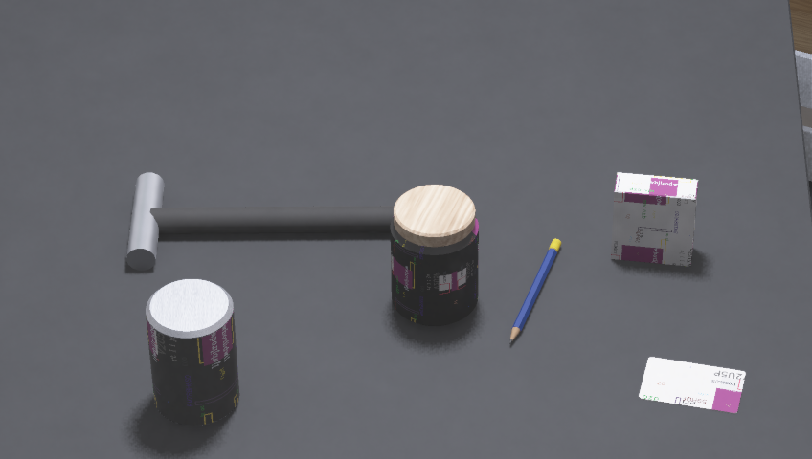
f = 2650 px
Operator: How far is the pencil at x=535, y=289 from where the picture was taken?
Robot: 2.39 metres
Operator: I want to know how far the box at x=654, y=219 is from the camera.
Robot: 2.40 metres
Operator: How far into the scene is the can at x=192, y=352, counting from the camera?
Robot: 2.22 metres
